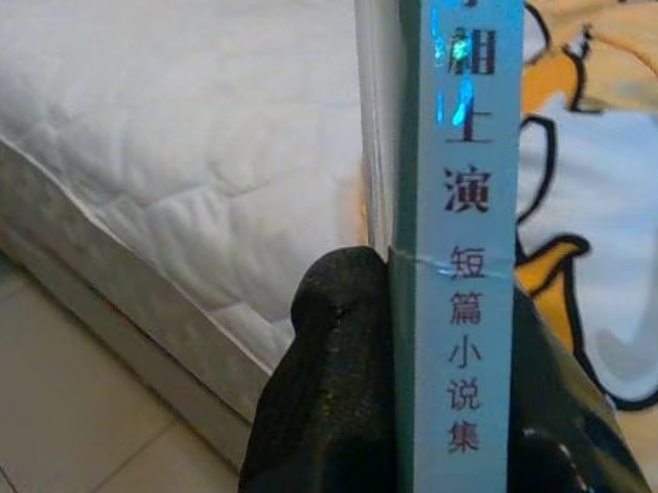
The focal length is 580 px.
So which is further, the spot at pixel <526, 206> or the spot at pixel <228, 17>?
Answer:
The spot at pixel <228, 17>.
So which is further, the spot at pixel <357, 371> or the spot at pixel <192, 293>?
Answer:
The spot at pixel <192, 293>.
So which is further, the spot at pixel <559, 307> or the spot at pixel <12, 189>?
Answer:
The spot at pixel <12, 189>.
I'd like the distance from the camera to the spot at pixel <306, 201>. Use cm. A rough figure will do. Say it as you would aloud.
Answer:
Forty-five centimetres.
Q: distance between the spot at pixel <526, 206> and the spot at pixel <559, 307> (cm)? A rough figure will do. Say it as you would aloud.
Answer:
Six centimetres.
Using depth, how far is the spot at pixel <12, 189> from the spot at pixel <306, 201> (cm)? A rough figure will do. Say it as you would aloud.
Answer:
Sixty-four centimetres.
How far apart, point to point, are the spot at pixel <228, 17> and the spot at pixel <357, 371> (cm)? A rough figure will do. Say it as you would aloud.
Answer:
Seventy-five centimetres.
